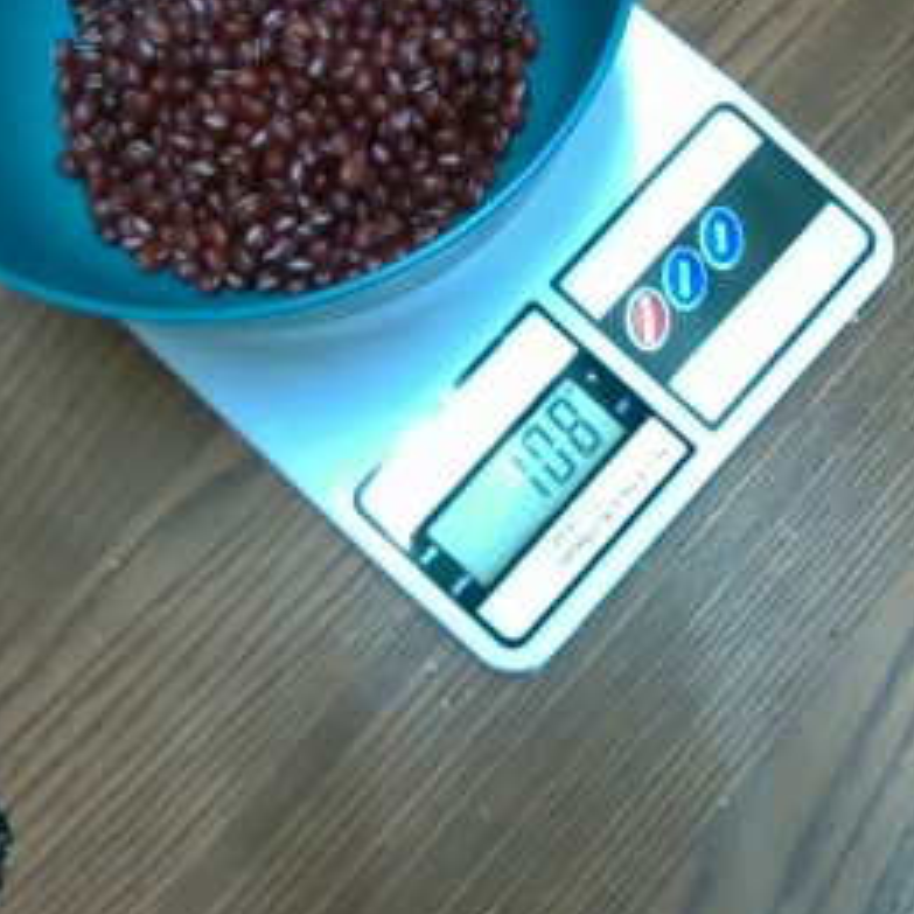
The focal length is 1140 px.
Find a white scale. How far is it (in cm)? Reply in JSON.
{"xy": [639, 355], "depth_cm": 28.6}
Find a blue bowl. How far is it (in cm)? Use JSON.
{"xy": [218, 22], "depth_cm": 26.5}
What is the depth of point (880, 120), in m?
0.317
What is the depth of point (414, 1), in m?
0.263
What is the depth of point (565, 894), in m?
0.277
